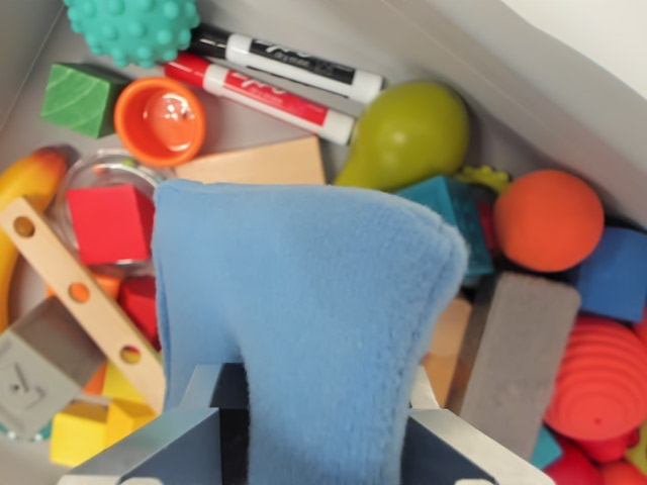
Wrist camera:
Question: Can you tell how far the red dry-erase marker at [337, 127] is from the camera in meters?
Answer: 0.317 m

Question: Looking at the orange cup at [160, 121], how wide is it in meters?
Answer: 0.052 m

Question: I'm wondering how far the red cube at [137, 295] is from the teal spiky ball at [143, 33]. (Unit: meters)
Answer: 0.159 m

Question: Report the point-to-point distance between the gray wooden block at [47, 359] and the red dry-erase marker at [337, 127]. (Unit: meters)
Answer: 0.221 m

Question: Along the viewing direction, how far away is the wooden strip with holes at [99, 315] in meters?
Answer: 0.322 m

